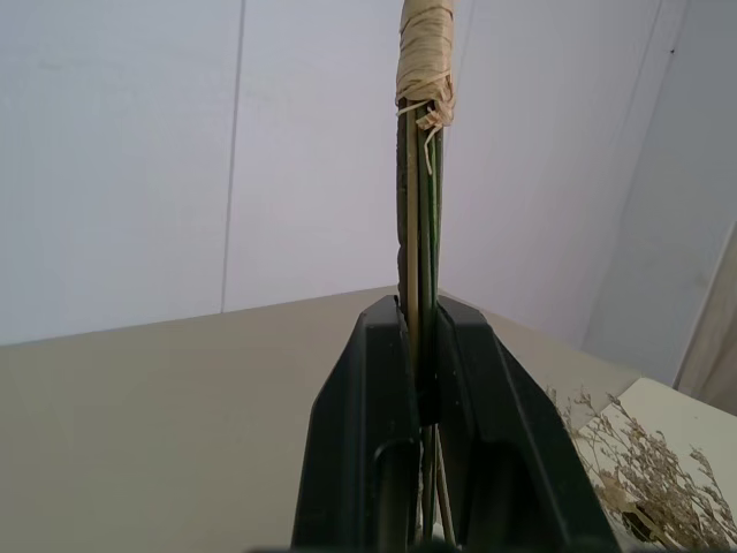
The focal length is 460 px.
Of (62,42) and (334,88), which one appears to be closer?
(62,42)

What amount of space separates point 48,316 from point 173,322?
0.448 feet

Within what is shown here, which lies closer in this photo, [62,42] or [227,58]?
[62,42]

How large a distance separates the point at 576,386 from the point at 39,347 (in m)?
0.595

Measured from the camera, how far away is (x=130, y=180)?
441 mm

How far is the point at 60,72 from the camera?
378 mm

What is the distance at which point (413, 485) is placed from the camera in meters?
0.064

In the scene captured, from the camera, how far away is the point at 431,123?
0.288ft

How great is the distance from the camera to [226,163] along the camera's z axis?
507 mm

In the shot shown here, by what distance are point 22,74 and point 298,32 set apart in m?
0.279

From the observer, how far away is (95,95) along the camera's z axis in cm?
40.0

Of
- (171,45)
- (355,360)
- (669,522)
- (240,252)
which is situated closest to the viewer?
(355,360)

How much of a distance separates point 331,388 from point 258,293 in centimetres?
53.7

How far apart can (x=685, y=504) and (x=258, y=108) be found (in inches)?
22.11

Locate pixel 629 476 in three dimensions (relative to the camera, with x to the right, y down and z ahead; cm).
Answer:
(23.0, 17.5, 39.9)

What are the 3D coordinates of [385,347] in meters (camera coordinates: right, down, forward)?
(0.003, 0.011, 0.072)

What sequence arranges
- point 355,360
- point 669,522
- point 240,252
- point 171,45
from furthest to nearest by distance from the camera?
point 240,252 > point 171,45 > point 669,522 > point 355,360

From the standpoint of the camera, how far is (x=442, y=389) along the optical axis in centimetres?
7.6

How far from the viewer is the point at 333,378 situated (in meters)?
0.070

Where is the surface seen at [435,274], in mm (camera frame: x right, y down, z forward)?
(13, -1, 86)

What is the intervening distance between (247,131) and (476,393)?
0.507m

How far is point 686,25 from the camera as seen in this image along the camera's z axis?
3.598 feet
